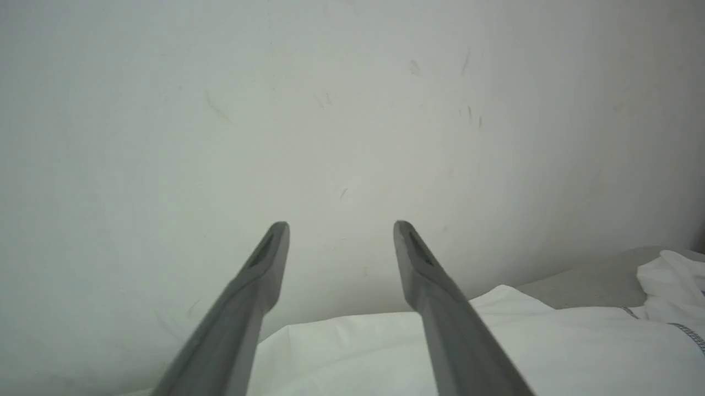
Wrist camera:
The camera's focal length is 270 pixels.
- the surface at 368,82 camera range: 263 millimeters
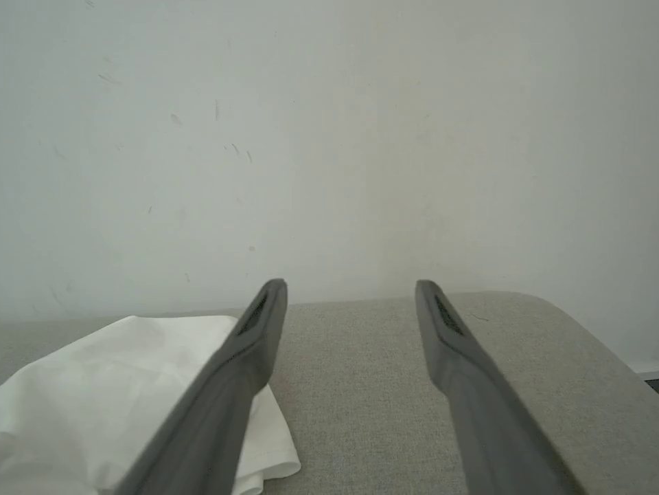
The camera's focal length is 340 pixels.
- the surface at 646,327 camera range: 591 millimeters
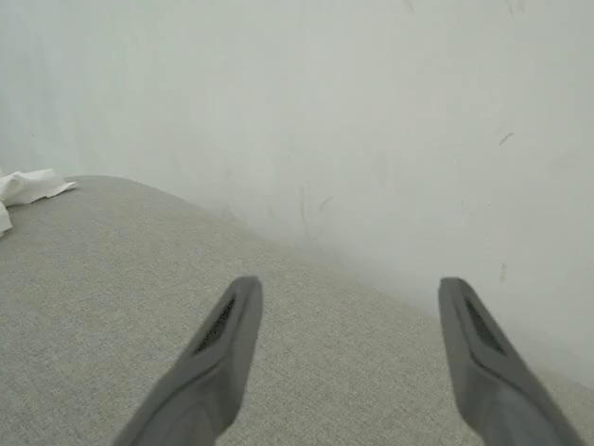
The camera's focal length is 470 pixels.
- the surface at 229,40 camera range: 573 millimeters
